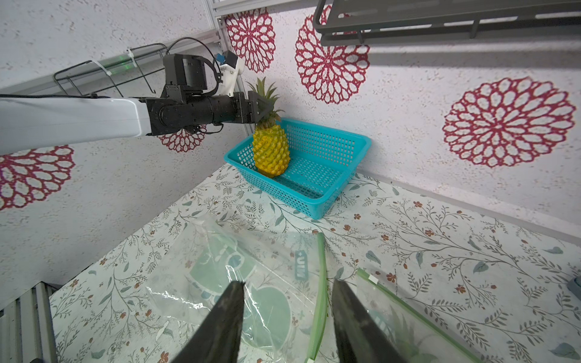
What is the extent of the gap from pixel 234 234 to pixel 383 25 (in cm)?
50.7

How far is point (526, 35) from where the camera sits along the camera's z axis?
9.75 inches

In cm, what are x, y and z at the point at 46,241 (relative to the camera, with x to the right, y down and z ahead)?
(-61.0, 15.0, 51.3)

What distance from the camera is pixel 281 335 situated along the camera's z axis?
351mm

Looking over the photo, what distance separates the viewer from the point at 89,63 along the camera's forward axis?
0.461 metres

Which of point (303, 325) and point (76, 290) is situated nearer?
point (303, 325)

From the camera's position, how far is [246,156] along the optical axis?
0.658 metres

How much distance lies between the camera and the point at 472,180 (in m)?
0.470

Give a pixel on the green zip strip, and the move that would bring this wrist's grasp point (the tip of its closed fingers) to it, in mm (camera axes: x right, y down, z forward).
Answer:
(402,302), offset (181, 135, 228)

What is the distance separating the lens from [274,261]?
0.451 m

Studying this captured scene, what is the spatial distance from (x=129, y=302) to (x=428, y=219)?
68.1 cm

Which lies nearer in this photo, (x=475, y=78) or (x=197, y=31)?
(x=475, y=78)

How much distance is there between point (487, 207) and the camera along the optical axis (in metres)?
0.471

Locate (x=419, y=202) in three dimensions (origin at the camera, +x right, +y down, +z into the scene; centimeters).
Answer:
(32.0, 5.5, 49.5)

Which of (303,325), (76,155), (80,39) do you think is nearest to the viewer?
(303,325)

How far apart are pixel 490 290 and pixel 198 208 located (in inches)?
26.76

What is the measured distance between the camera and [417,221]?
0.458m

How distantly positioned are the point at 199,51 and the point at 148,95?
20.7cm
